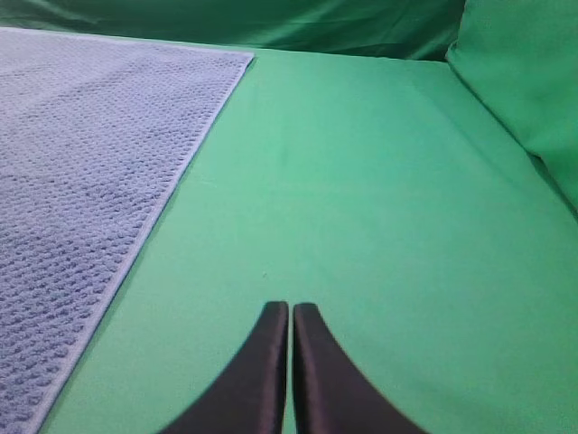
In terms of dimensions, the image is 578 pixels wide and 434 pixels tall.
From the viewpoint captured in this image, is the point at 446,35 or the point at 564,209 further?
the point at 446,35

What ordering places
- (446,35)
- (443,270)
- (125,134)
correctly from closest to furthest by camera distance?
(443,270)
(125,134)
(446,35)

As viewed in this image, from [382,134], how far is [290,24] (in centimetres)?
29.7

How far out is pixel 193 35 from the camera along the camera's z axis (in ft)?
2.29

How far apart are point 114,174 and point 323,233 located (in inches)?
7.58

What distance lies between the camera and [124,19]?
689mm

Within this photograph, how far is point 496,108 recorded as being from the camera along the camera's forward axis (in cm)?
52.0

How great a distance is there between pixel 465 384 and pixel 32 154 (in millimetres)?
402

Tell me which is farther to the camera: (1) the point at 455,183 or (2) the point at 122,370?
(1) the point at 455,183

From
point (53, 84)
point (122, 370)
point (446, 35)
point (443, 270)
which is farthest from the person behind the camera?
point (446, 35)

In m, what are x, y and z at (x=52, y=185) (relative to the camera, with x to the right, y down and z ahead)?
(-0.196, -0.017, 0.375)

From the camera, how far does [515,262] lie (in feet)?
1.09

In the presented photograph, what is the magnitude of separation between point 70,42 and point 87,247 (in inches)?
18.57

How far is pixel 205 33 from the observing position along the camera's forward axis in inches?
27.35

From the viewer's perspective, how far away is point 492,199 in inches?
15.54

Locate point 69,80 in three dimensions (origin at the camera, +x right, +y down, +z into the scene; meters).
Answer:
(-0.269, -0.156, 0.557)

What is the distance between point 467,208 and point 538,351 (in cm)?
14.0

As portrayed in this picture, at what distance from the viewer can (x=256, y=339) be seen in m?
0.10

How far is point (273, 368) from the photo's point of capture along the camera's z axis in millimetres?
85

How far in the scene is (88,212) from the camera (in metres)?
0.35

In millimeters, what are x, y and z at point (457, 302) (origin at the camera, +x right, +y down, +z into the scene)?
(113, 64, 300)

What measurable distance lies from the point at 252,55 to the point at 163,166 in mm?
310

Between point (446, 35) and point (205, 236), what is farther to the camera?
point (446, 35)
